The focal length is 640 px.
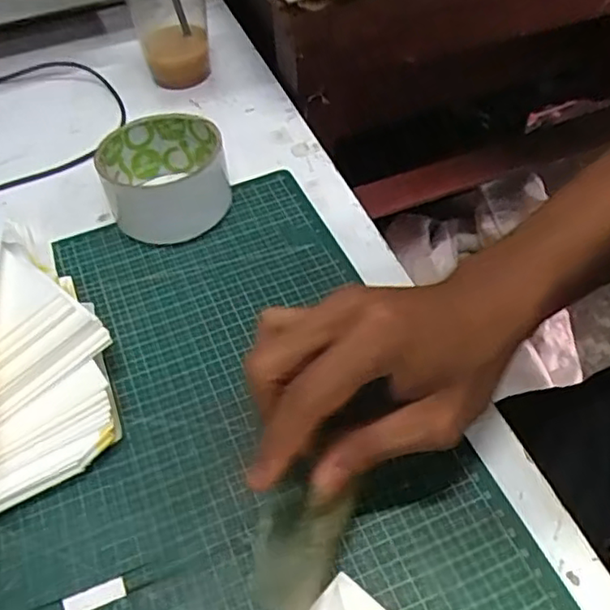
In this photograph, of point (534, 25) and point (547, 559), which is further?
point (534, 25)

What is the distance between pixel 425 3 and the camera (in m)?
0.490

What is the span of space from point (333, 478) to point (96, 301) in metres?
0.206

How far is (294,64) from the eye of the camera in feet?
1.693

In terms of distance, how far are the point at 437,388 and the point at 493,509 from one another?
74 millimetres

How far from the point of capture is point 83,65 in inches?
23.00

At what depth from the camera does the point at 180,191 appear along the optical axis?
0.403 metres

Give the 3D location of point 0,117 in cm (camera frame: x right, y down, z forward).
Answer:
(-25.6, -15.8, 54.0)

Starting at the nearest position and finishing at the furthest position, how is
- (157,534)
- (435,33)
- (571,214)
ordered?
(157,534) → (571,214) → (435,33)

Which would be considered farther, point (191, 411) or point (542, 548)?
point (191, 411)

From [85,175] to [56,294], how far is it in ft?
0.529

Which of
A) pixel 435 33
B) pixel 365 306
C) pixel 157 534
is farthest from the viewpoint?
pixel 435 33

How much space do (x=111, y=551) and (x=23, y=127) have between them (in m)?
0.379

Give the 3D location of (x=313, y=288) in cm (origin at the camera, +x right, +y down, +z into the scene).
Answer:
(0.5, -1.0, 39.6)

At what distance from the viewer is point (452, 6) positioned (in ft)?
1.660

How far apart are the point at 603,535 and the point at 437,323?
0.203m

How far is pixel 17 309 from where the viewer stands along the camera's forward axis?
13.60 inches

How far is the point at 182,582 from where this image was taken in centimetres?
29.0

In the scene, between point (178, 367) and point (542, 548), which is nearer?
point (542, 548)

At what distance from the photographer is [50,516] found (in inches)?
12.31

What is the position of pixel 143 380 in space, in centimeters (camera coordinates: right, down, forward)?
(-9.1, 4.3, 36.2)

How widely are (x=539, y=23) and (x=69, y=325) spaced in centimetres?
47.2

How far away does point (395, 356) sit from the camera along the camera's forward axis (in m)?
0.266
